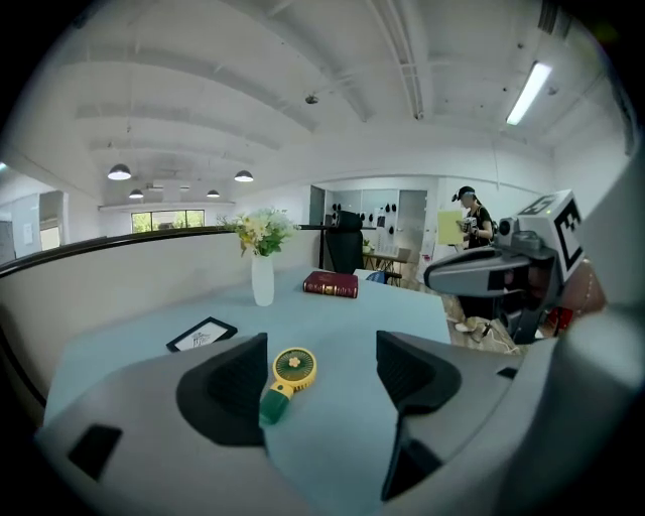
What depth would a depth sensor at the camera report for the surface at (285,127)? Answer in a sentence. The z-distance from the camera to the surface at (285,127) is 3.049 meters.
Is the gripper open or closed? It's open.
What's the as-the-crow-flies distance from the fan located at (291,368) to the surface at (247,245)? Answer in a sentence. Measured in 3D, the distance from the fan located at (291,368) to the surface at (247,245) is 0.312 meters.
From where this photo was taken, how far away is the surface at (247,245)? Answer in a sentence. From the viewpoint of this photo, the surface at (247,245) is 0.382 meters away.
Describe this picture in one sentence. A robot gripper hovers over a pale blue table holding a yellow and green handheld fan, a white vase of flowers, a dark red book and a black picture frame, with a person standing in the bright room behind.
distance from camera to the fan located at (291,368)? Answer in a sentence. The depth at the fan located at (291,368) is 0.229 meters.
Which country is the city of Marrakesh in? Marrakesh is in Morocco.
